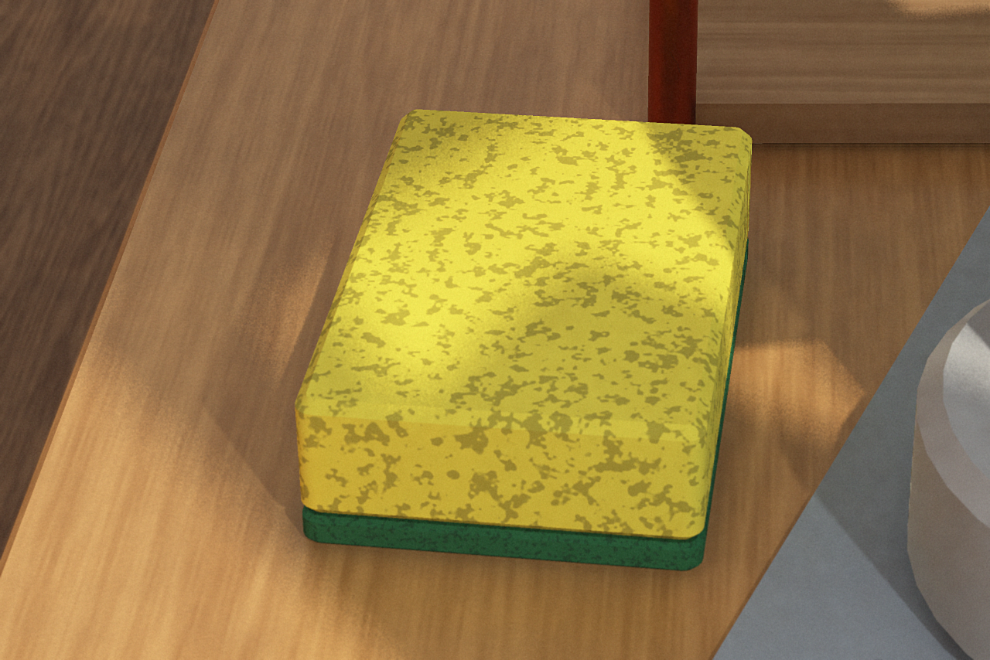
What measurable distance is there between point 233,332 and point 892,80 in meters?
0.160

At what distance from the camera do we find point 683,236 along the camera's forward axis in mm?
528

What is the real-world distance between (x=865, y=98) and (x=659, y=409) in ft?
0.510

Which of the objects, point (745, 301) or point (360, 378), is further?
point (745, 301)

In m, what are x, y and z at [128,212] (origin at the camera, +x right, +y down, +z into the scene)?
(-0.259, -0.083, 2.021)

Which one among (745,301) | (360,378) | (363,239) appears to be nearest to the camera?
(360,378)

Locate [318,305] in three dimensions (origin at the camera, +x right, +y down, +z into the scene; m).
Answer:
(-0.035, -0.005, 0.567)

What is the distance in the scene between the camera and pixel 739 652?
0.472m

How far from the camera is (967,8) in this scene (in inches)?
25.52

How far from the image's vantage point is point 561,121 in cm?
56.7

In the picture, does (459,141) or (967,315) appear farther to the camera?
(459,141)

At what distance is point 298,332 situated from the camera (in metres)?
0.558

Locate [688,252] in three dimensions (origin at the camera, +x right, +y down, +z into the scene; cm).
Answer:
(3.5, -1.4, 52.4)

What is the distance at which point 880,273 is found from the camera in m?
0.573

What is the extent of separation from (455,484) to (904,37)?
0.200 metres

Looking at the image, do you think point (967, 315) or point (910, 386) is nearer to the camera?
point (967, 315)

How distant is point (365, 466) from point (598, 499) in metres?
0.040

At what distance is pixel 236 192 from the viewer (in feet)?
1.985

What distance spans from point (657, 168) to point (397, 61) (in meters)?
0.121

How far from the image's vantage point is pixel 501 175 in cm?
54.9

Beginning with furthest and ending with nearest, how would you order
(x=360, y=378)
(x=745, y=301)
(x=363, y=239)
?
1. (x=745, y=301)
2. (x=363, y=239)
3. (x=360, y=378)

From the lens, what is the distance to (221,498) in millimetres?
512

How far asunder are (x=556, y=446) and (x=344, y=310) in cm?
5.2
